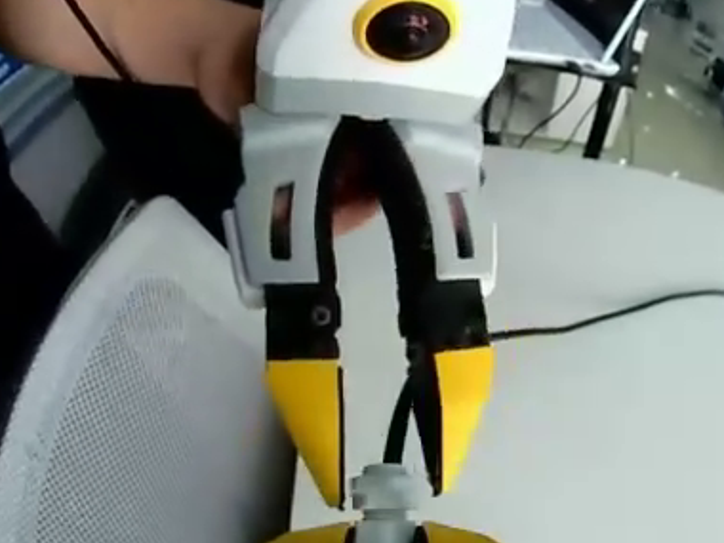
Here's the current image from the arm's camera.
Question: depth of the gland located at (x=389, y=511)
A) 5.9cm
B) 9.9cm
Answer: B)

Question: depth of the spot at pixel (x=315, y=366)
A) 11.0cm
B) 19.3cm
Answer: A)

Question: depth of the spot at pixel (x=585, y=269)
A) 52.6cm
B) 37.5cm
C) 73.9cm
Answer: B)

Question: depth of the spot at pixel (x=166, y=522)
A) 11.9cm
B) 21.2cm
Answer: B)

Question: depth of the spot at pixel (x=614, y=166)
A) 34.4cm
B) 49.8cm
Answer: B)

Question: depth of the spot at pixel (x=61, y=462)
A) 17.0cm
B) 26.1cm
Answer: A)

